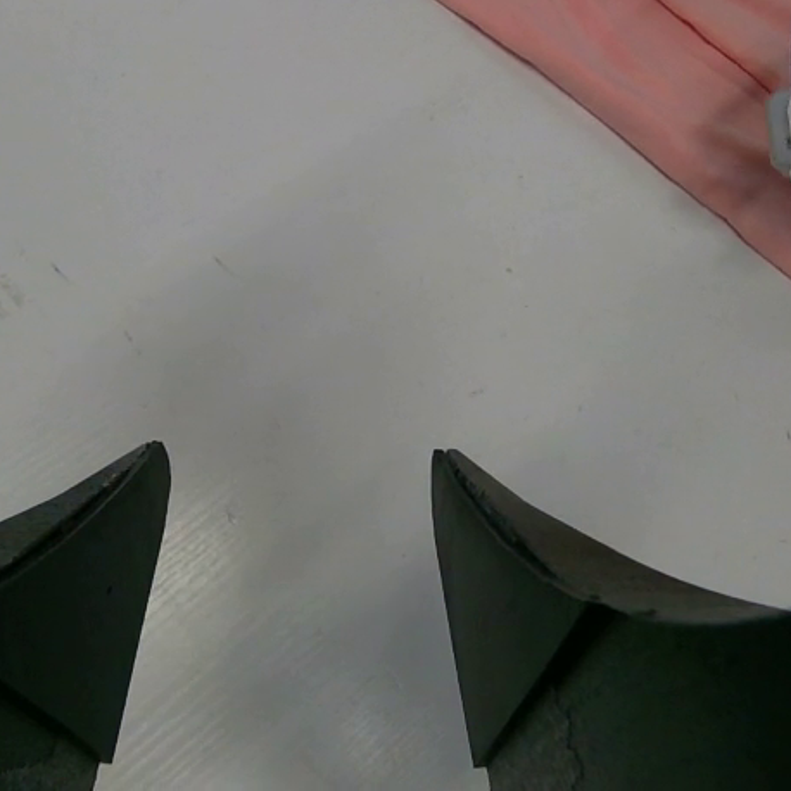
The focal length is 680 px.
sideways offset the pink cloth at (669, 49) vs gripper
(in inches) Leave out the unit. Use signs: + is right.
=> +8.8
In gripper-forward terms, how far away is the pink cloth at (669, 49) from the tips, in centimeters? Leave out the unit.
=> 36.3
